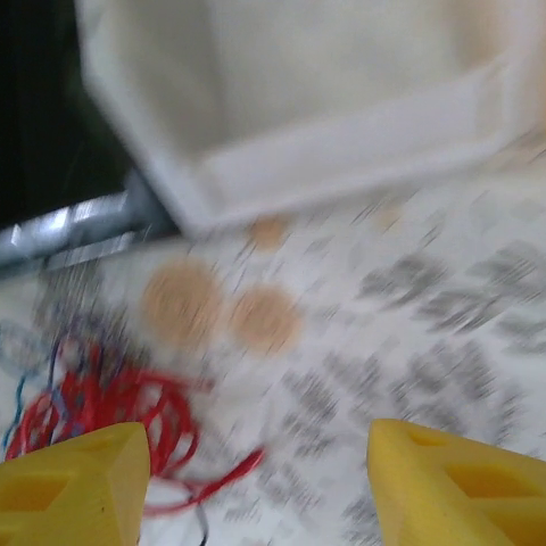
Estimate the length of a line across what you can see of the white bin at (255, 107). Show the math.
Real size ≈ 12.7 cm
Edges: (107, 116), (544, 116)
Size in pixels = 544 − 107 = 437 px
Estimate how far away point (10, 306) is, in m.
0.25
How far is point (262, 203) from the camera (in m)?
0.16
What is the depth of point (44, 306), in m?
0.24
